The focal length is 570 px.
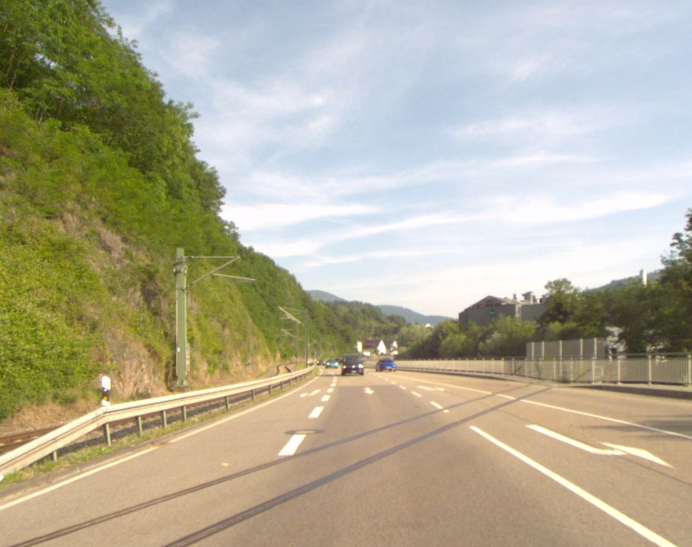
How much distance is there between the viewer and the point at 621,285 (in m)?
70.2

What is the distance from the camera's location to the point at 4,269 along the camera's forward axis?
75.6 feet

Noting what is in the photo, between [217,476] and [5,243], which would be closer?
[217,476]

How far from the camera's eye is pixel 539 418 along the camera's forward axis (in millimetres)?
12692

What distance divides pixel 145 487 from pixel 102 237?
26515 mm

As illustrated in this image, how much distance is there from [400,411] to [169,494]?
9.44 metres

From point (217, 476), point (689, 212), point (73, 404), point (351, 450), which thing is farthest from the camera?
point (689, 212)

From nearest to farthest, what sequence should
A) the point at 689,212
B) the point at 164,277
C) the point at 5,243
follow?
the point at 5,243 → the point at 164,277 → the point at 689,212

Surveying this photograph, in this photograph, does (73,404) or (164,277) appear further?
(164,277)

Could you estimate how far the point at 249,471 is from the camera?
8.60 metres

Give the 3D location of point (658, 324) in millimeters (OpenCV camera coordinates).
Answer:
(34536, 5689, 59902)

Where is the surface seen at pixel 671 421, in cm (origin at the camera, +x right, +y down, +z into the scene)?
(676, 304, 1091)

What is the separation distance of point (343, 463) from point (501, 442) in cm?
299

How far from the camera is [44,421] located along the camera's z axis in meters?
18.5

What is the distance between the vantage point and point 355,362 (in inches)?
1946

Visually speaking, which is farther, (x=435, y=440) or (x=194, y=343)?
(x=194, y=343)

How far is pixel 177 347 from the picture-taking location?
32.0m

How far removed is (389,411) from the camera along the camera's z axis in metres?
16.3

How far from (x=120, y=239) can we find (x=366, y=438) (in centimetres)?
2622

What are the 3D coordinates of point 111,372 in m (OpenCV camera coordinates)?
(-9.86, 4.34, 24.70)

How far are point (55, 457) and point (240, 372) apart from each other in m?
41.8

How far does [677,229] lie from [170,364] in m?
60.4

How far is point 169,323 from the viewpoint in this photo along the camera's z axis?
33.4m
